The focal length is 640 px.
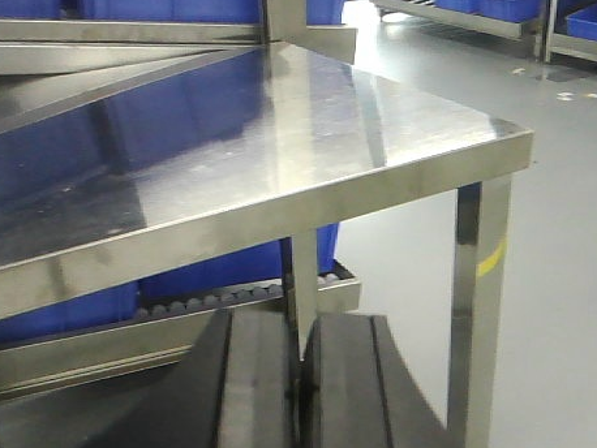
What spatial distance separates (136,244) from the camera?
42.9cm

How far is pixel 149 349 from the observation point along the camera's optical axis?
1128 mm

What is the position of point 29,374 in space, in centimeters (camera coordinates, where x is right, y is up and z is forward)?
(-42.6, -23.9, 101.9)

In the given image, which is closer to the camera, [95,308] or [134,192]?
[134,192]

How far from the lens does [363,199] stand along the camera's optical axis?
516mm

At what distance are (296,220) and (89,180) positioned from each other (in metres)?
0.191

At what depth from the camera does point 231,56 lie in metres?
1.001

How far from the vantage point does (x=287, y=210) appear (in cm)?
47.8

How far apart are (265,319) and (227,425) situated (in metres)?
0.027

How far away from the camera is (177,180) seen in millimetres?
530

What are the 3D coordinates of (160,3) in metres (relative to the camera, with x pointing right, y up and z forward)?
(-0.202, 0.325, 0.942)

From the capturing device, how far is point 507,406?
4.324ft

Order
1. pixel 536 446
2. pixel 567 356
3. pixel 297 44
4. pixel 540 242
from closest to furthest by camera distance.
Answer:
pixel 297 44, pixel 536 446, pixel 567 356, pixel 540 242

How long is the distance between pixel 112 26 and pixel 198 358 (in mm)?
922

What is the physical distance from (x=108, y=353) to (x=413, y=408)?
41.71 inches

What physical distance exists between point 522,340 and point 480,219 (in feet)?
3.280

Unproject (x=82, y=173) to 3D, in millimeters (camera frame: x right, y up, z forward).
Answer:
(-190, 44, 564)

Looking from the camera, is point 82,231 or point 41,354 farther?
point 41,354

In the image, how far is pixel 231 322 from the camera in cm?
10.6

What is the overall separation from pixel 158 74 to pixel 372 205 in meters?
0.526

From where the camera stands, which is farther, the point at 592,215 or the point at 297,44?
the point at 592,215

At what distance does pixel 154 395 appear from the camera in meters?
0.087

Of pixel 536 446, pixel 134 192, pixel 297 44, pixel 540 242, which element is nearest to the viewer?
pixel 134 192
